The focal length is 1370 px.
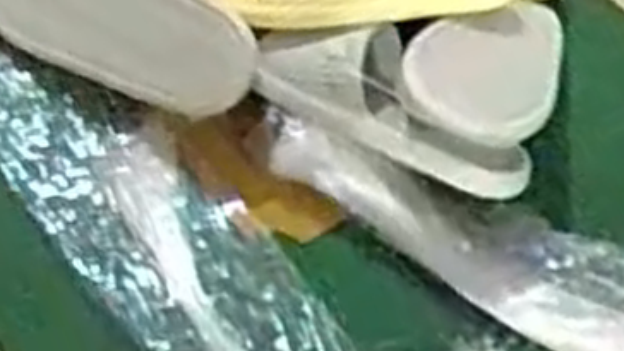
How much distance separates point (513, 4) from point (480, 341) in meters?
0.284

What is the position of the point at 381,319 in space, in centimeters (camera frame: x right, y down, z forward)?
(4.9, 10.2, 97.5)

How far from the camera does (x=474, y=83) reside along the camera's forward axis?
39.46 inches

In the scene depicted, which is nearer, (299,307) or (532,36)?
(299,307)

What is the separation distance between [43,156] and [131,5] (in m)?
0.139

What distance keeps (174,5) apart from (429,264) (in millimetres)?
278

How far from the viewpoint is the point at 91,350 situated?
0.947 meters

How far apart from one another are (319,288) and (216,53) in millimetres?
196

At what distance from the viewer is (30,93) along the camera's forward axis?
3.454 ft

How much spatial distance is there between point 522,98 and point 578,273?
0.433 feet

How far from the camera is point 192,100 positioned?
104.0 cm

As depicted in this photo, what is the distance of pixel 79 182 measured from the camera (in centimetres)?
100.5

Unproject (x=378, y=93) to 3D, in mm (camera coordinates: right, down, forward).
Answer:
(48, -60, 999)

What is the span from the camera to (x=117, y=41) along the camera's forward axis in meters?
1.063

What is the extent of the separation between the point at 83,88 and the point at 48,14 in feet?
0.231

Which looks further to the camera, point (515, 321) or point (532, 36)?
point (532, 36)

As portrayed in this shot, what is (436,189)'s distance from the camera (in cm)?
101.2

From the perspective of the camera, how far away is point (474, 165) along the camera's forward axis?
1.007 m

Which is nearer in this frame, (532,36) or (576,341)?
(576,341)

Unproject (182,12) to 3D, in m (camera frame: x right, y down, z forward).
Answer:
(-0.099, -0.125, 1.050)

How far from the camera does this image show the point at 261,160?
103.2 cm
